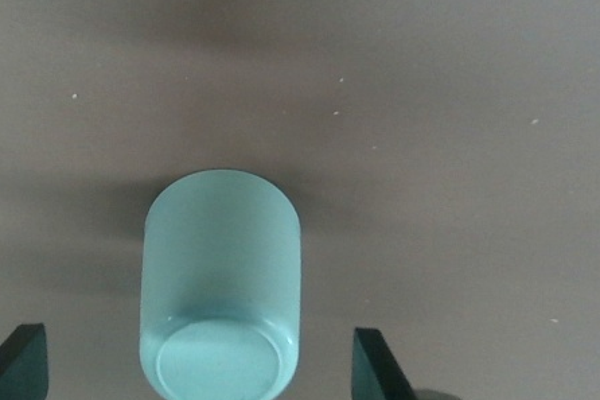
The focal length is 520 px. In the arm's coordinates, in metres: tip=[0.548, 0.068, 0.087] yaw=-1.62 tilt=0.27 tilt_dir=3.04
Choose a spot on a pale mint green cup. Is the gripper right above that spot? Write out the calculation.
Pale mint green cup: at (222, 245)
Where the gripper would land: (206, 324)
Gap right in the image ≈ 0.005 m
Gap up in the image ≈ 0.008 m
Image right, in the arm's axes = (cos(yaw), sin(yaw)) = (cos(-1.62), sin(-1.62)) = (-0.049, -0.999)
Image up, in the arm's axes = (-sin(yaw), cos(yaw)) = (0.999, -0.049)
Move = gap right * image right + gap up * image up = 0.005 * (-0.049, -0.999) + 0.008 * (0.999, -0.049) = (0.008, -0.005) m
Goal = tip + move = (0.548, 0.068) + (0.008, -0.005) = (0.556, 0.063) m
Distance to move = sqrt(0.008^2 + (-0.005)^2) = 0.009 m
Lined up (within 0.02 m)? 0.009 < 0.02, so yes
